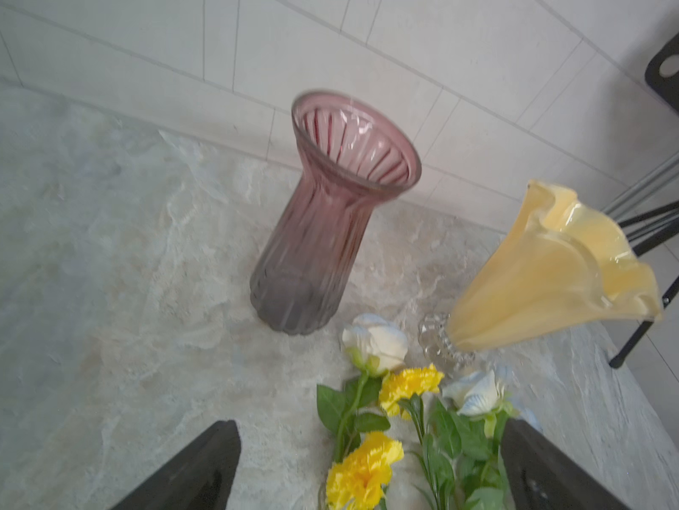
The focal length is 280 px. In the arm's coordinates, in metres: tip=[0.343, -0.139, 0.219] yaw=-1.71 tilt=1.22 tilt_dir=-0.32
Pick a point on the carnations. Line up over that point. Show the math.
Carnations: at (363, 468)
Where the gripper would land: (266, 488)
Error right in the image ~ 0.063 m
Error up in the image ~ 0.009 m
Image right, in the arm's axes = (cos(yaw), sin(yaw)) = (cos(-1.71), sin(-1.71)) = (-0.139, -0.990)
Image up, in the arm's axes = (-sin(yaw), cos(yaw)) = (0.990, -0.139)
Move = error right * image right + error up * image up = 0.063 * (-0.139, -0.990) + 0.009 * (0.990, -0.139) = (0.000, -0.064) m
Target = tip + move = (0.343, -0.139) + (0.000, -0.064) = (0.343, -0.203) m
Length of the move = sqrt(0.000**2 + (-0.064)**2) = 0.064 m
Lined up before the move (within 0.02 m)? 0.064 >= 0.02, so no
